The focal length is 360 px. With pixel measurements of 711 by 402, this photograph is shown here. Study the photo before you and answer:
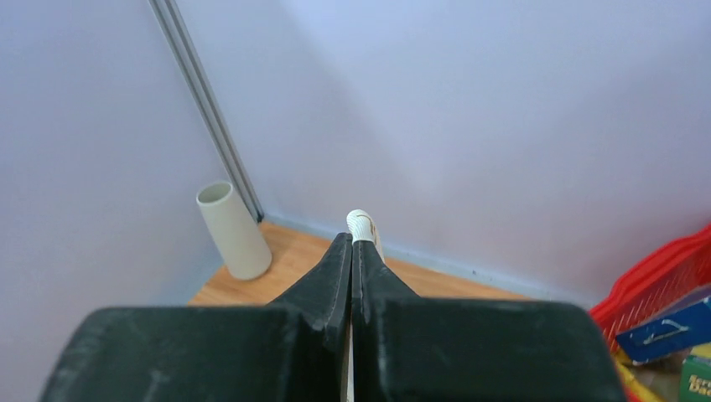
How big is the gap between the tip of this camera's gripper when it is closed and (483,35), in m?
0.41

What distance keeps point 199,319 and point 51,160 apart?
2.245ft

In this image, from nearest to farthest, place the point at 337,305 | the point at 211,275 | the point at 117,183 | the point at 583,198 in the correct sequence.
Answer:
the point at 337,305, the point at 583,198, the point at 117,183, the point at 211,275

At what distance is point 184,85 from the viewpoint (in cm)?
72.0

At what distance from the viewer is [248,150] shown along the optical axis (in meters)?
0.82

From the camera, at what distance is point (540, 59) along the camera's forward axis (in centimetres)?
43.4

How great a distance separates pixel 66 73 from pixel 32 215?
0.22 metres

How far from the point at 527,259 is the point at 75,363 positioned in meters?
0.70

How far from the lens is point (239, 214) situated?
69.0 centimetres

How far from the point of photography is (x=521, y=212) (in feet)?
1.90

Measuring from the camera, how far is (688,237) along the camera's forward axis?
16.43 inches

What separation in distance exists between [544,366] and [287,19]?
0.62 meters

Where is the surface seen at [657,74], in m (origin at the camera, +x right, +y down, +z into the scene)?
(0.334, -0.136, 0.388)

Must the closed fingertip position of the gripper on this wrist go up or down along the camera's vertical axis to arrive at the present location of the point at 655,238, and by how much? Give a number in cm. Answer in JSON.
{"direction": "down", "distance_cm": 3.7}

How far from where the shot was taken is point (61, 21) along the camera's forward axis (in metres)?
0.53

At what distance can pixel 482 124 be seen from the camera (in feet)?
1.70

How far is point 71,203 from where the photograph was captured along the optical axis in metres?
0.58

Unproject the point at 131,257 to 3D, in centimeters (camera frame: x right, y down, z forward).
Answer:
(-42.5, 11.3, 68.6)

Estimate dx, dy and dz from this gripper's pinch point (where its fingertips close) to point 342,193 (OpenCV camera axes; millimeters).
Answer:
(-14, -29, 610)

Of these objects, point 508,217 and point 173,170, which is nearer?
point 508,217

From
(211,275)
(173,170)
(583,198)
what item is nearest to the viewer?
(583,198)

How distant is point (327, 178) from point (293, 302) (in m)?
0.68

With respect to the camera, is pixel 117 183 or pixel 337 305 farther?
pixel 117 183

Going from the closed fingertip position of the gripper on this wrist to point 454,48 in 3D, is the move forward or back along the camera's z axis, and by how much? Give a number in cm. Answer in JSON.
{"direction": "forward", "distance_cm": 32.4}

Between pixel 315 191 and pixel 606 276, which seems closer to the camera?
pixel 606 276

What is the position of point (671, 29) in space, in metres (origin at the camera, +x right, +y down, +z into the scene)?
(0.324, -0.172, 0.362)

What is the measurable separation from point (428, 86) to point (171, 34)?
496 millimetres
